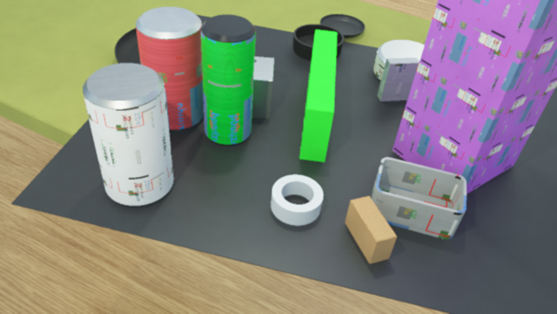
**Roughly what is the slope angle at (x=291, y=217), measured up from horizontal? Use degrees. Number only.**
90

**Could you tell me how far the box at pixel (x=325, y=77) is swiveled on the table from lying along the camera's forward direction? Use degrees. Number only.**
3

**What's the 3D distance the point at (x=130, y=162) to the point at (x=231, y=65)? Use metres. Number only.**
0.133

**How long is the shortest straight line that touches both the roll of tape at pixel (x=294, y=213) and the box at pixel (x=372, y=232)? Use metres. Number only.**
0.026

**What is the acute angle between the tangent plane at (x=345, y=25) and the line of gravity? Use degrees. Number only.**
89

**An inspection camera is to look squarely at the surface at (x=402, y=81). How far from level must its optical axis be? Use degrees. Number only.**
0

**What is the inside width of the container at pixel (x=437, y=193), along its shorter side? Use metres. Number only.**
0.048

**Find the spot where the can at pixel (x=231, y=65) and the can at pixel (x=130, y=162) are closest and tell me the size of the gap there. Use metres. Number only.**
0.062

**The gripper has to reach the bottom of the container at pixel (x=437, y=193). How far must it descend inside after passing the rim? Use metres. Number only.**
0.036

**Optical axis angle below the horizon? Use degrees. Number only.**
42

